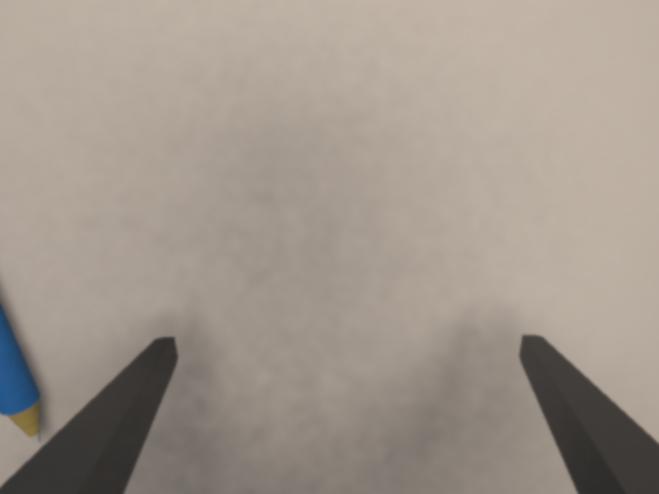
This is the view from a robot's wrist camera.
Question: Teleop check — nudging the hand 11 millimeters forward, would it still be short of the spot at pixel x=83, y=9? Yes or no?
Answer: yes

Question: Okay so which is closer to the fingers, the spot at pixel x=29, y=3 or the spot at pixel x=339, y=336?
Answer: spot at pixel x=339, y=336

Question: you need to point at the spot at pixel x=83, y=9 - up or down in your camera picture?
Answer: up

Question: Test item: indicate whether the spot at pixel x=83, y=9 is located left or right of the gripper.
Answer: left

